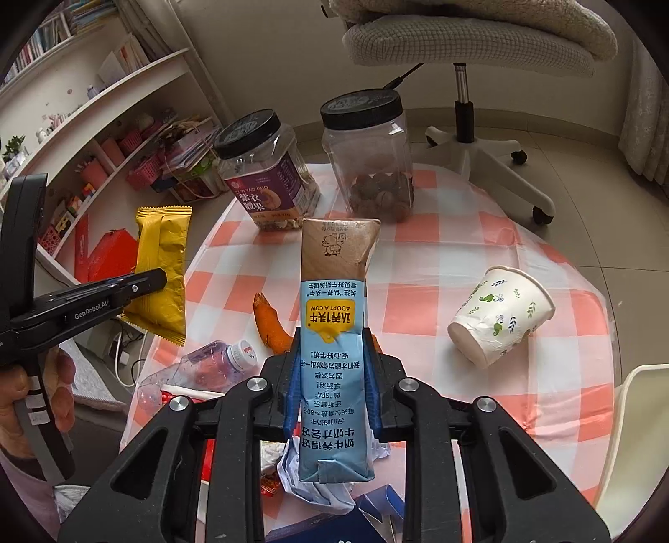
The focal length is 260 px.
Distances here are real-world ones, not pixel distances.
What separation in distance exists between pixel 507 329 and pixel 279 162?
30.0cm

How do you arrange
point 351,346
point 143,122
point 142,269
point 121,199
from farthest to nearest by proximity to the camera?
point 121,199 → point 143,122 → point 142,269 → point 351,346

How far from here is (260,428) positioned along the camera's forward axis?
0.203ft

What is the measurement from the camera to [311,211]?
0.383m

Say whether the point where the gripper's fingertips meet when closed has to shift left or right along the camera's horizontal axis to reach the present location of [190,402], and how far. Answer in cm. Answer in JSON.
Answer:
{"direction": "left", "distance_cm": 4.6}

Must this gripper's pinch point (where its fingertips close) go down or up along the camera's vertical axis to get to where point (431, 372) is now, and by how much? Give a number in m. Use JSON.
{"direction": "down", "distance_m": 0.056}

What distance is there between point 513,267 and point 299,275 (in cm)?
26.0

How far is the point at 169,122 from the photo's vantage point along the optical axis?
0.936 metres

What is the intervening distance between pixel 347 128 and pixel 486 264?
211 mm

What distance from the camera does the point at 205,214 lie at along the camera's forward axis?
1.073 metres

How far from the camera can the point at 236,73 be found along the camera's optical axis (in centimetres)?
87.0

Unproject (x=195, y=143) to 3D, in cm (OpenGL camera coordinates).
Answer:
(-62.5, 58.4, -92.9)

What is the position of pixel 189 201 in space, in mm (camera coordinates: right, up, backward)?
(-794, 392, -1215)

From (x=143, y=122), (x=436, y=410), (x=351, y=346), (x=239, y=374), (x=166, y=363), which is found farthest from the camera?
(x=143, y=122)

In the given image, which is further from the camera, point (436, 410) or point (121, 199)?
point (121, 199)

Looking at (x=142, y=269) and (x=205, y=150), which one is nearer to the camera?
(x=142, y=269)

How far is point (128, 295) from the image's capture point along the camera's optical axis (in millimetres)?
139

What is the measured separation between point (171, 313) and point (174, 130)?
111.2 centimetres

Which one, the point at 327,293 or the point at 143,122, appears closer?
the point at 327,293

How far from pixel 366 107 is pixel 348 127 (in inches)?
1.14

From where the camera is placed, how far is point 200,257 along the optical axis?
423 mm

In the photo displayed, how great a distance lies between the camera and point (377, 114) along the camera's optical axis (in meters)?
0.221

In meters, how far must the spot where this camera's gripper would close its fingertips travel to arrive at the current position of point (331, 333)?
0.036

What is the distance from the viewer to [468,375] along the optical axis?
20.1cm

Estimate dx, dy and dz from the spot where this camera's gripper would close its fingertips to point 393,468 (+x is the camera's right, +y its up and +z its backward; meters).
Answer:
(0.050, -0.134, -0.044)

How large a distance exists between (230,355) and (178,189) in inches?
49.89

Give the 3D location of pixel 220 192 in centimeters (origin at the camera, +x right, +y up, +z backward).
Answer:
(-56.2, 39.6, -113.5)
